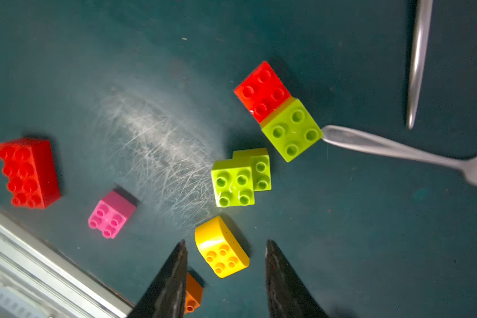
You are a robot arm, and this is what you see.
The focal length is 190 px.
The left-right offset of the small orange brick at pixel 193,294 with respect to the end effector is 32 mm to the left.
The left-right offset of the long red eight-stud brick at pixel 30,173 with respect to the end effector is 187 mm to the left.
The left-right offset of the lime green square four-stud brick at pixel 292,129 with respect to the end effector is 48 mm to the right.
The left-right offset of the shiny metal fork with respect to the end effector is 141 mm to the right.
The left-right offset of the red square four-stud brick at pixel 262,90 with respect to the end effector is 30 mm to the right.
The left-right offset of the pink square brick at pixel 110,214 with respect to the end effector is 113 mm to the left.
